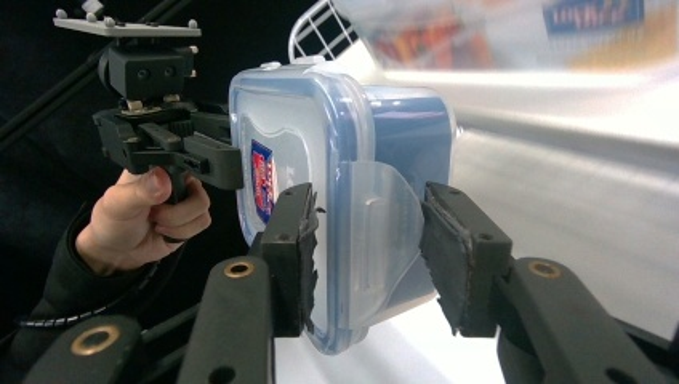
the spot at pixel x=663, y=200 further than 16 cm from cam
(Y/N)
Y
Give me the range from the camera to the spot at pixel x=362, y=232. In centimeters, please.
9.6 cm from the camera.
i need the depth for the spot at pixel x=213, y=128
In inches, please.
9.6 in.
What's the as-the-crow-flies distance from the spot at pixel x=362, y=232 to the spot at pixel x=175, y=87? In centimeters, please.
That's roughly 22.3 cm.
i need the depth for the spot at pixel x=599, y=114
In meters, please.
About 0.127 m from the camera.
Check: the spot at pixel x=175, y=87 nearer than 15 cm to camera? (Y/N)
N
